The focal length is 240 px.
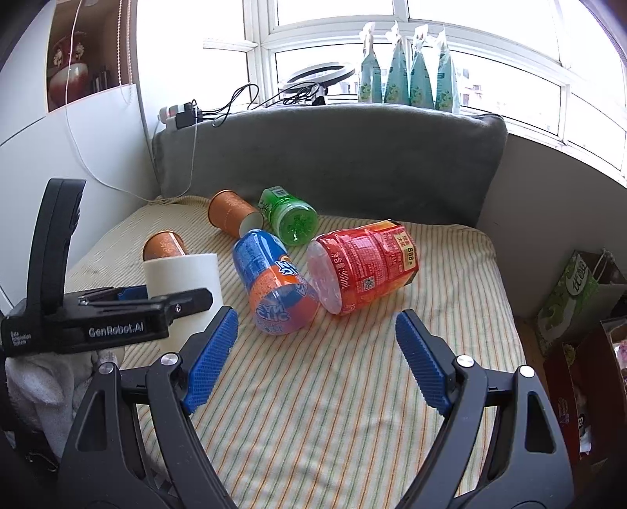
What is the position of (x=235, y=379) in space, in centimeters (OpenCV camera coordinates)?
(-7.4, 12.3, 19.3)

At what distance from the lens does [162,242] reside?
0.29 m

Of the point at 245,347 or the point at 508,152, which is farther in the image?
the point at 508,152

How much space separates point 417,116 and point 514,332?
34.3cm

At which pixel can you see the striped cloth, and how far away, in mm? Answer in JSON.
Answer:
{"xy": [353, 431], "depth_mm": 148}

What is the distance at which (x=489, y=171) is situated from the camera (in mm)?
318

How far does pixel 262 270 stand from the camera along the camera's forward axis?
230 mm

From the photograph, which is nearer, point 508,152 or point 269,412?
point 269,412

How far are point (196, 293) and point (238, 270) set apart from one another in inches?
3.88

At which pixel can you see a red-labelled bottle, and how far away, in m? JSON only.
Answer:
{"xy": [365, 270], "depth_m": 0.212}

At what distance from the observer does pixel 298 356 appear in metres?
0.21

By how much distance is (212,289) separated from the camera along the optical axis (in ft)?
0.61

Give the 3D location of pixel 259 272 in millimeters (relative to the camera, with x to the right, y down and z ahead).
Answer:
(-54, 24, 229)

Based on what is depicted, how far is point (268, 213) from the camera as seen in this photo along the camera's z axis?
1.232 ft

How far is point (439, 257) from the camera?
1.012 ft

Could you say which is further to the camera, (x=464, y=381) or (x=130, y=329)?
(x=130, y=329)

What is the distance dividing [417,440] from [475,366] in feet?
0.42

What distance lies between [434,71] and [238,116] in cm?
46.3

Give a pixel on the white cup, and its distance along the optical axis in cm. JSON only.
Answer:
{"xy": [184, 282], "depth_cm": 16.6}

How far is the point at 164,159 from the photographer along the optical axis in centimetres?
55.9

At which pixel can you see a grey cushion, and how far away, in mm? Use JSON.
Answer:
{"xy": [333, 157], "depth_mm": 417}
